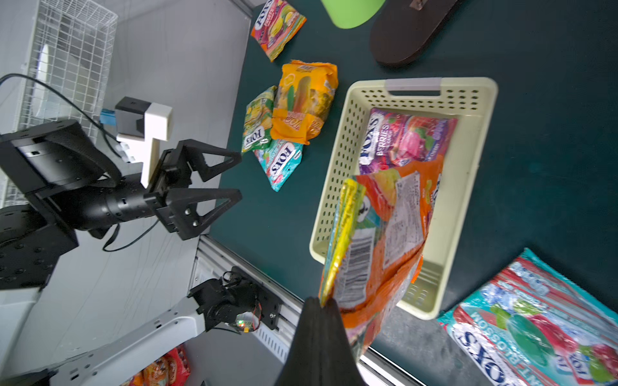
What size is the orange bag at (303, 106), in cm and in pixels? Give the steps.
Real size ≈ 16.8 cm
Endpoints: (296, 142), (313, 63)
Size in the image = √((313 - 296)² + (142 - 63)²) = 81 px
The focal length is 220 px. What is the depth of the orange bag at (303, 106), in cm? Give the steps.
Depth = focal length × real size / size in the image = 220 × 16.8 / 81 = 45.6 cm
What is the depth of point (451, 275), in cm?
33.6
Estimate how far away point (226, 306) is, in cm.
46.1
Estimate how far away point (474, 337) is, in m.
0.297
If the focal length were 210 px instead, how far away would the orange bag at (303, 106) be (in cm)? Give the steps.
Depth = focal length × real size / size in the image = 210 × 16.8 / 81 = 43.6 cm
